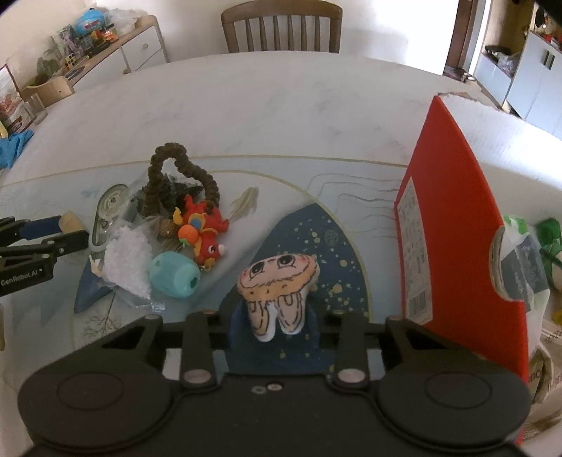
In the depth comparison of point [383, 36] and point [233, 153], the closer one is point [233, 153].
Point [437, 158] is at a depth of 12.0 cm.
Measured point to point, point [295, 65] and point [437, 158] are 32.6 cm apart.
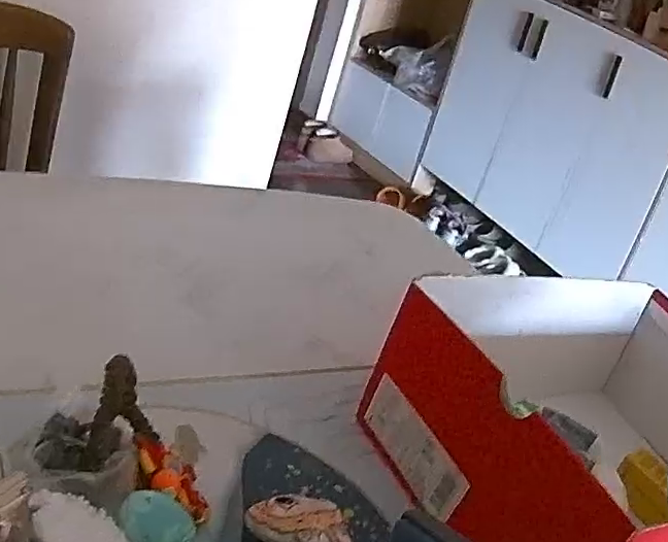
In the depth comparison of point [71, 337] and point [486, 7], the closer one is point [71, 337].
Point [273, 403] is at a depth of 49.2 cm.
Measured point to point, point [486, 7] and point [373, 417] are 243.8 cm apart.
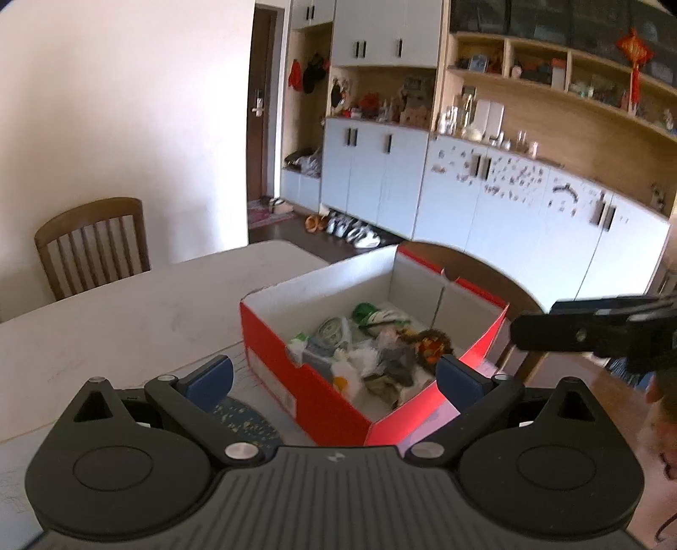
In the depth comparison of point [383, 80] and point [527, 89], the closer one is point [527, 89].
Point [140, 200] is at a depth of 96.8 cm.
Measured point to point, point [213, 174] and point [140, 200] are 36.3 cm apart.
